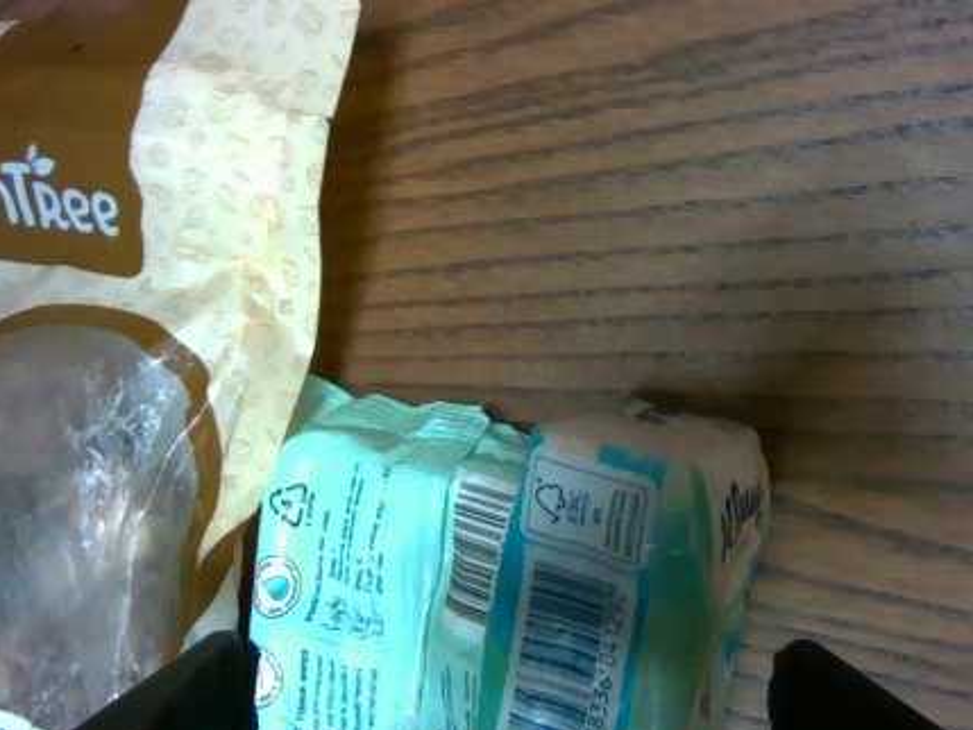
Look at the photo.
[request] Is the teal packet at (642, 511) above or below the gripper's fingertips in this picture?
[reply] Above
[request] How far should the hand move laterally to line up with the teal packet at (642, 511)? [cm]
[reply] Right by 1.4 centimetres
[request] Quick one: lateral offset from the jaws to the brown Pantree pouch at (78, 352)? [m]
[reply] Left by 0.098 metres
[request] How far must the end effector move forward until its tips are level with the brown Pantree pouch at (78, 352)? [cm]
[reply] Approximately 7.5 centimetres
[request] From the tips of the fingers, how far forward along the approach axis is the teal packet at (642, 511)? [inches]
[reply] Approximately 0.2 inches
